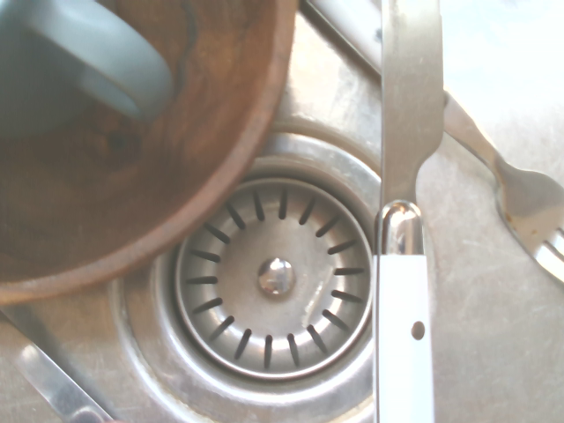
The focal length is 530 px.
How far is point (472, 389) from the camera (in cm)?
19.7
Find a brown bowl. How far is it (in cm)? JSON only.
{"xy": [132, 176], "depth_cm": 19.2}
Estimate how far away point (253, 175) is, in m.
0.211
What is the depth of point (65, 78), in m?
0.145
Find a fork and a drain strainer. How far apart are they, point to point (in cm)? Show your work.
Fork: pixel (521, 195), depth ≈ 20.3 cm
Drain strainer: pixel (275, 275), depth ≈ 21.9 cm
Difference across the image ≈ 9.8 cm
Depth difference = 21.9 - 20.3 = 1.6 cm
Distance = sqrt(difference across the image^2 + depth difference^2) = sqrt(9.8^2 + 1.6^2) = 9.9 cm
